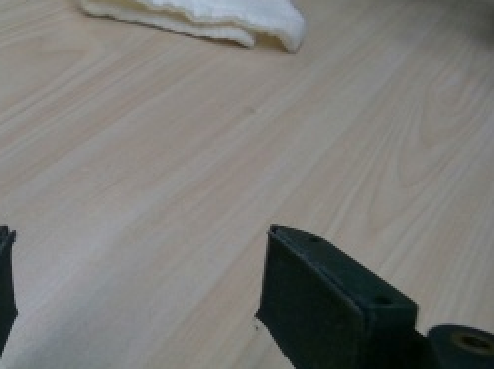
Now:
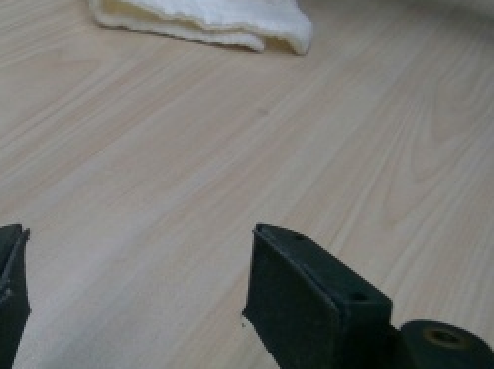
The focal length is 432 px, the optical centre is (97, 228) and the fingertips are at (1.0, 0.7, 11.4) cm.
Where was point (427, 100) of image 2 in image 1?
[416, 104]
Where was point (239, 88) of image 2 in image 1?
[226, 84]
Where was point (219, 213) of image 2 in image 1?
[200, 214]
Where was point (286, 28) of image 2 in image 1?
[277, 24]
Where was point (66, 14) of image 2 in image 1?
[51, 1]
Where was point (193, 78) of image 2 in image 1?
[179, 72]
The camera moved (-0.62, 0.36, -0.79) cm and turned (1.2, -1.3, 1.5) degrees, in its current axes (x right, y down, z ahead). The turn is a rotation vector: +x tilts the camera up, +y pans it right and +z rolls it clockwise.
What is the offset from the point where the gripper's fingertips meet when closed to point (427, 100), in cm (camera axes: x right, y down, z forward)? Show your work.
Match in image 1: (416, 104)
Lens distortion: small
Corrected for the turn = (416, 104) rotated by (-1.2, 1.3, -1.5) degrees = (426, 103)
Disparity in y = 103 - 100 = 3 px, too small to triangulate
Depth ~ 25.7 cm
Right of the camera ~ 19.9 cm
Down from the camera ~ -7.7 cm
Offset = (right, down, depth) - fingertips = (19.9, -7.7, 25.7) - (1.0, 0.7, 11.4) = (18.9, -8.4, 14.3) cm
Would the fingertips close on that exact spot? no
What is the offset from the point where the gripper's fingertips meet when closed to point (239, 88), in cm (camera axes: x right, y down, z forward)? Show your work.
Match in image 1: (226, 84)
Lens distortion: small
Corrected for the turn = (226, 84) rotated by (-1.2, 1.3, -1.5) degrees = (232, 90)
Disparity in x = 232 - 239 = -7 px, too small to triangulate
Depth ~ 24.2 cm
Right of the camera = (x - centre x) * depth / focal length = (239 - 97) * 24.2 / 432 = 8.0 cm
Down from the camera = (y - centre y) * depth / focal length = (88 - 228) * 24.2 / 432 = -7.8 cm
Offset = (right, down, depth) - fingertips = (8.0, -7.8, 24.2) - (1.0, 0.7, 11.4) = (7.0, -8.5, 12.8) cm
Would the fingertips close on that exact spot? no
